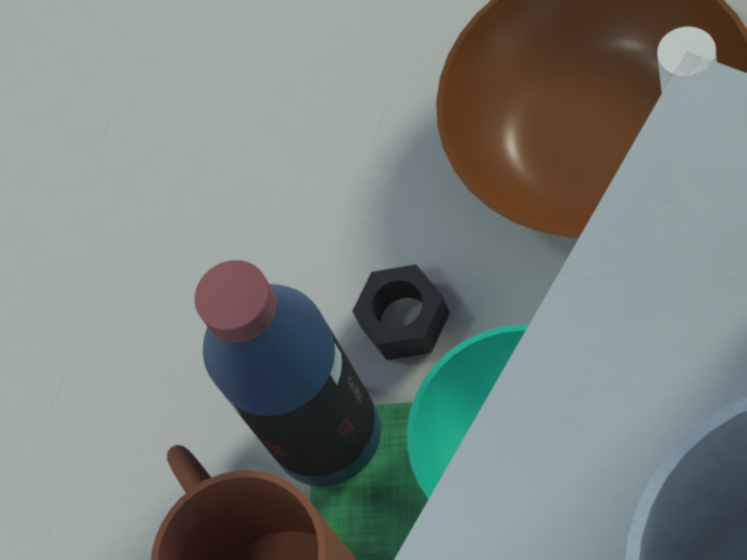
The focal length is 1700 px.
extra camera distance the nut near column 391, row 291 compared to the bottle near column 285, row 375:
12.9 centimetres
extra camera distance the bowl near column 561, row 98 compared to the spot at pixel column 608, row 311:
36.7 centimetres
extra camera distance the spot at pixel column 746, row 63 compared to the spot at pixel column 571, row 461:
33.4 centimetres
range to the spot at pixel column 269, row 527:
78.0 centimetres
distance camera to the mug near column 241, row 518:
76.1 centimetres
